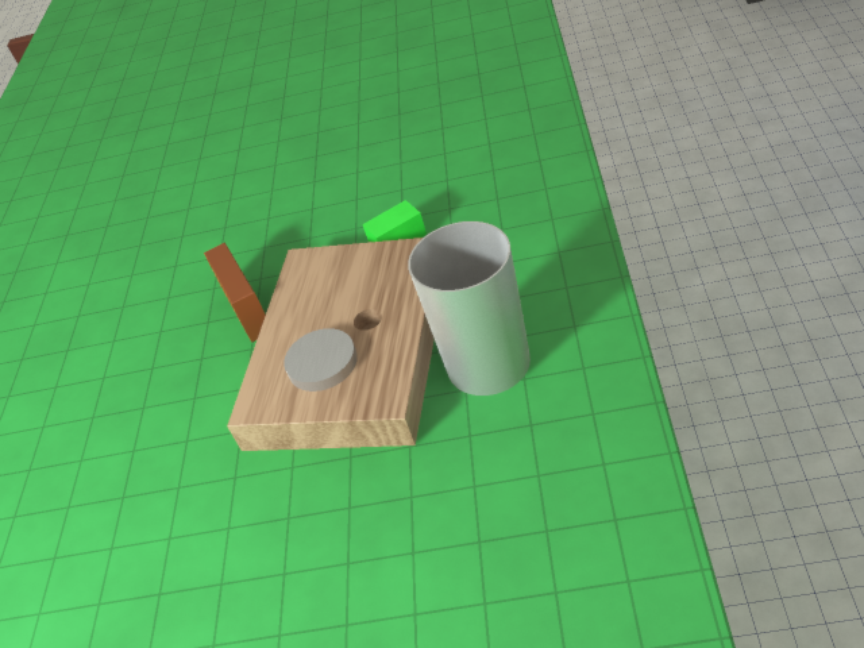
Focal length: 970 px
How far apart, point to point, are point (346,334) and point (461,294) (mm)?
128 millimeters
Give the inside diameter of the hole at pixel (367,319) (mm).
23 millimeters
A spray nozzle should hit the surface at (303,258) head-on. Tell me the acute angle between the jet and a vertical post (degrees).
0°
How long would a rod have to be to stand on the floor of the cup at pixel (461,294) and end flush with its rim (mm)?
106 millimeters
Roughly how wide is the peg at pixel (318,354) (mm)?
53 millimeters
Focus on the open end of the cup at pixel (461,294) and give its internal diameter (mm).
67 millimeters
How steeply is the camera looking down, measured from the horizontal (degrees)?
43°
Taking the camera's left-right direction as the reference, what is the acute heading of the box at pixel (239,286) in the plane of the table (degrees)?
63°
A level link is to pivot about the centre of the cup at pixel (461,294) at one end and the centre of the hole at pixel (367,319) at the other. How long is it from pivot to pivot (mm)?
94 millimeters
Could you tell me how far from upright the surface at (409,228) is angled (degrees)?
1°
